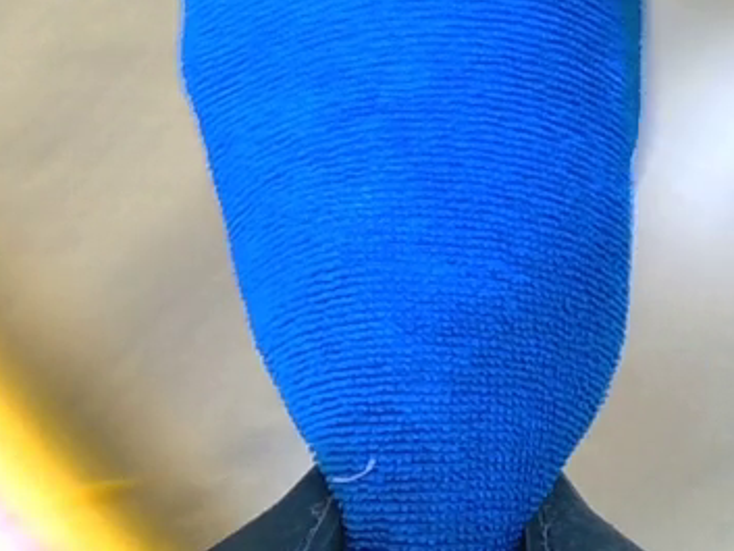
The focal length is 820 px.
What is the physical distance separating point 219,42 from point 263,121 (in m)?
0.012

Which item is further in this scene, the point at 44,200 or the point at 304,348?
the point at 44,200

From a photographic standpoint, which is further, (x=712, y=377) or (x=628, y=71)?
(x=712, y=377)

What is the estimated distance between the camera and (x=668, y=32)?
13.39 inches

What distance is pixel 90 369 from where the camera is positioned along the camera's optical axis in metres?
0.372

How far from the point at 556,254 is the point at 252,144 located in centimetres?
4.1

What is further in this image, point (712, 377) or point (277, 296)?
point (712, 377)

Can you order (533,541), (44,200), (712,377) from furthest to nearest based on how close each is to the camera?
1. (44,200)
2. (712,377)
3. (533,541)

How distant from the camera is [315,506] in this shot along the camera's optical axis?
0.106 meters

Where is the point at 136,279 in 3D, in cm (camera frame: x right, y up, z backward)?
(-10.0, -0.3, -37.4)

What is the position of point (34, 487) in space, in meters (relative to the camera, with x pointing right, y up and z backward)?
(-0.123, -0.079, -0.312)

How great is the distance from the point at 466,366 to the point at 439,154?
2.6 cm

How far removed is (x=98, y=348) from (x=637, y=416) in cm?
23.4

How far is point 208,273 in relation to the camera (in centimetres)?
36.7

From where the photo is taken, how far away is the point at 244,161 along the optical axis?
0.109 m

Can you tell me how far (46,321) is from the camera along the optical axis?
37.9 centimetres

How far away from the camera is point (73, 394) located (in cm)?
37.1

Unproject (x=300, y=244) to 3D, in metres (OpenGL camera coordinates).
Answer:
(-0.008, 0.004, -0.104)

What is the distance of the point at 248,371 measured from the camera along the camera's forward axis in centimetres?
35.6

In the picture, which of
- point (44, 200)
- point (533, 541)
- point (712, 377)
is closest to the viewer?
point (533, 541)

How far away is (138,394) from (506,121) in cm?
29.8

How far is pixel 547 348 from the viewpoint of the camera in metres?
0.098

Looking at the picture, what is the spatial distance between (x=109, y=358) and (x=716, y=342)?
0.260 meters
